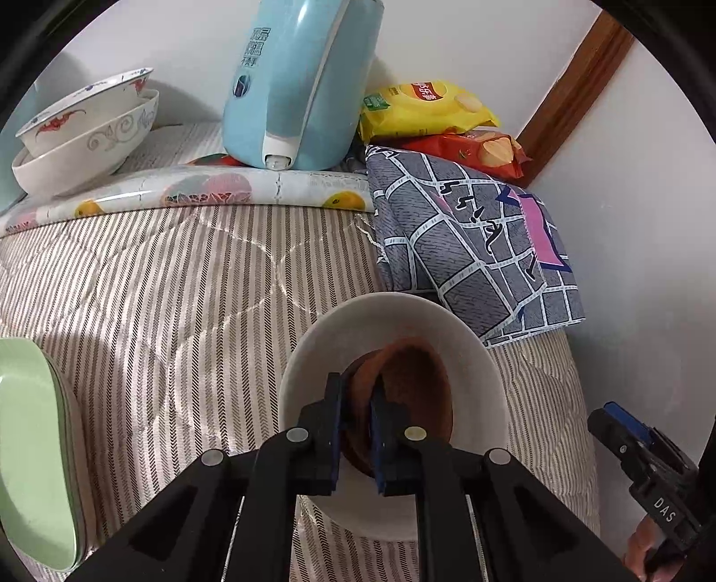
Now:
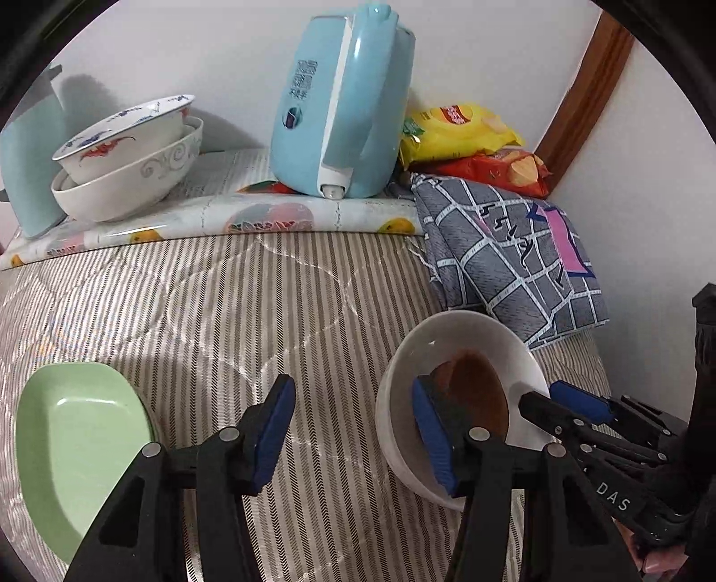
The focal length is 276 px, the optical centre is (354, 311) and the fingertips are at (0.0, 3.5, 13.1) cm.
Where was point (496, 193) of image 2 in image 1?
[463, 171]
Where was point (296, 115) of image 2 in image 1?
[245, 83]
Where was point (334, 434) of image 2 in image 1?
[246, 425]
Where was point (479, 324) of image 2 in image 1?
[422, 309]
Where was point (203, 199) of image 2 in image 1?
[148, 172]
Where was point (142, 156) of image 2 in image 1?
[89, 129]
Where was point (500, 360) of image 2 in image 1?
[447, 353]
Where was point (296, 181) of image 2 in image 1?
[243, 152]
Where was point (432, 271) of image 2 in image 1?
[379, 251]
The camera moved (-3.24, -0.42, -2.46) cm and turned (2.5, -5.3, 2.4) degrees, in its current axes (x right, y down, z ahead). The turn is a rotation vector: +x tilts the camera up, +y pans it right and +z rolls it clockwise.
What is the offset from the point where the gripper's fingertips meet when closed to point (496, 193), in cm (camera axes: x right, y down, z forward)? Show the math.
In image 1: (463, 171)
Lens distortion: significant, but it mostly cancels in the depth
Corrected for the turn = (463, 171) rotated by (-2.5, 5.3, -2.4) degrees = (485, 175)
Shift in y = 175 − 193 = -18 px
Pixels from centre = 175 − 311 = -136 px
Depth = (focal length × move down − pixels from centre × move ahead) ÷ shift = (276 × (-0.42) − (-136) × (-2.46)) ÷ (-18) = (-115.92 − 334.56) ÷ (-18) = -450.48 ÷ (-18) = 25.0 cm
Right of the camera ≈ 15.5 cm
Down from the camera ≈ -12.8 cm
From the fingertips = (right, down, depth) − fingertips = (15.5, -12.8, 25.0) − (0.0, 3.5, 13.1) = (15.5, -16.3, 11.9) cm
Would closing now pinch that exact spot? no
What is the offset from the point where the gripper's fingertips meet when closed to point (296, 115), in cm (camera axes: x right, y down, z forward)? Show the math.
In image 1: (245, 83)
Lens distortion: too large to triangulate
Estimated depth ≈ 20.3 cm
Right of the camera ≈ -5.3 cm
Down from the camera ≈ -18.1 cm
From the fingertips = (right, down, depth) − fingertips = (-5.3, -18.1, 20.3) − (0.0, 3.5, 13.1) = (-5.3, -21.6, 7.2) cm
Would closing now pinch that exact spot? no
